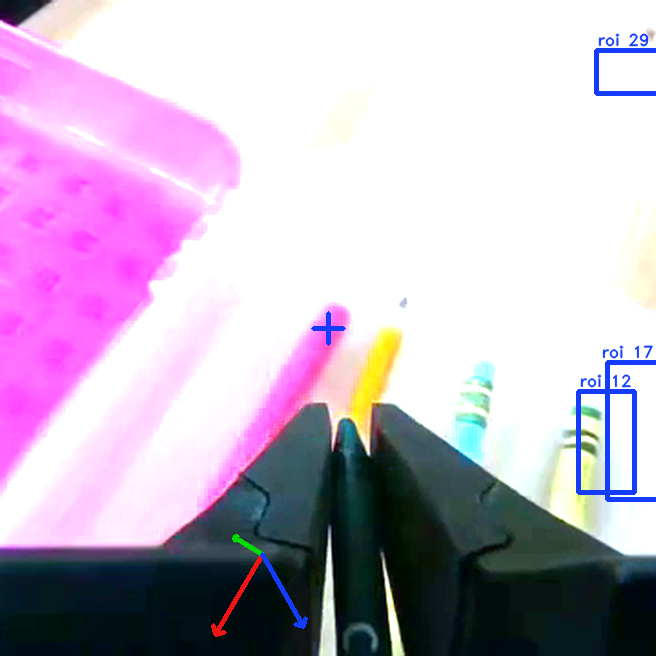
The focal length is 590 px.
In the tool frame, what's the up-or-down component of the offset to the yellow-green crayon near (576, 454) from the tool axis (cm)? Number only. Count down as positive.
3.2
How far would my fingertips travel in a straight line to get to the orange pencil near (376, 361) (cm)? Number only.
5.9
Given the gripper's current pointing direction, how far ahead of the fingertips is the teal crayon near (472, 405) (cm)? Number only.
5.0
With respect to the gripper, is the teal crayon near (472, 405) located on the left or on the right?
right
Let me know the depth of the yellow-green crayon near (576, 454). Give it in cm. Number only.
16.3
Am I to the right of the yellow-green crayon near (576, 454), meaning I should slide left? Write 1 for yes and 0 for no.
0
